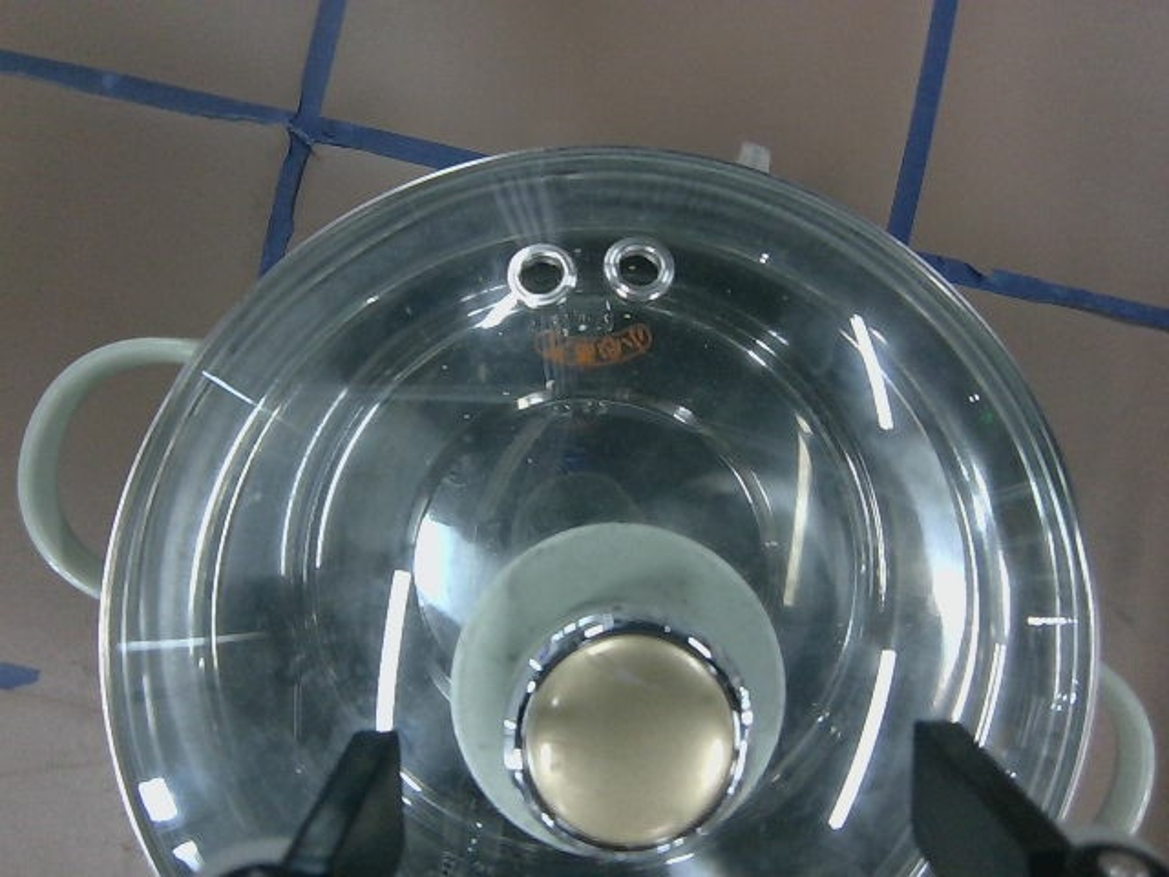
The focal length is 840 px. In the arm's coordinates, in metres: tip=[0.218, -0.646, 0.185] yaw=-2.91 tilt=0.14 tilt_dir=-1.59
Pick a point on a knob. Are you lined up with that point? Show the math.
Knob: at (632, 735)
Spot straight below the gripper: (652, 750)
Error right in the picture ~ -0.005 m
Error up in the picture ~ 0.007 m
Picture right, in the arm's axes = (cos(yaw), sin(yaw)) = (cos(-2.91), sin(-2.91)) = (-0.973, -0.230)
Picture up, in the arm's axes = (-sin(yaw), cos(yaw)) = (0.230, -0.973)
Move = error right * picture right + error up * picture up = -0.005 * (-0.973, -0.230) + 0.007 * (0.230, -0.973) = (0.006, -0.006) m
New position = tip + move = (0.218, -0.646) + (0.006, -0.006) = (0.224, -0.652) m
Length of the move = sqrt(0.006**2 + (-0.006)**2) = 0.008 m
Lined up (within 0.02 m)? 0.008 < 0.02, so yes
